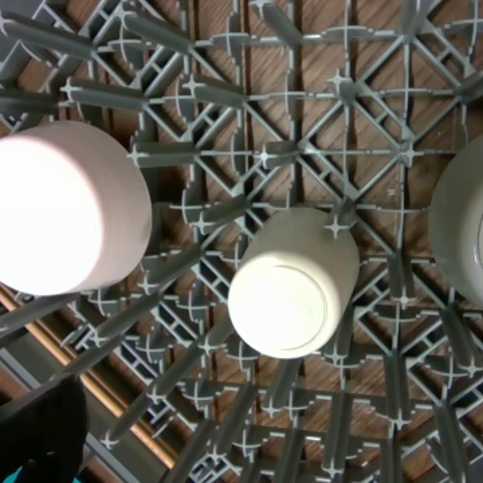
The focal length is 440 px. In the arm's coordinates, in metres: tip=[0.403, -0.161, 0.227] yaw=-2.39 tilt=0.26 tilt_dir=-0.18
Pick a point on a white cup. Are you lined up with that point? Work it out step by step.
White cup: pixel (52, 188)
Spot straight below the gripper: (337, 247)
Gap right in the image ≈ -0.165 m
Gap up in the image ≈ 0.028 m
Image right, in the arm's axes = (cos(yaw), sin(yaw)) = (cos(-2.39), sin(-2.39)) = (-0.731, -0.683)
Image up, in the arm's axes = (-sin(yaw), cos(yaw)) = (0.683, -0.731)
Move = gap right · image right + gap up · image up = -0.165 · (-0.731, -0.683) + 0.028 · (0.683, -0.731) = (0.140, 0.092) m
Target = tip + move = (0.403, -0.161) + (0.140, 0.092) = (0.543, -0.069) m
Length of the move = √(0.140² + 0.092²) = 0.168 m
Lined up (within 0.02 m)? 0.168 ≥ 0.02, so no
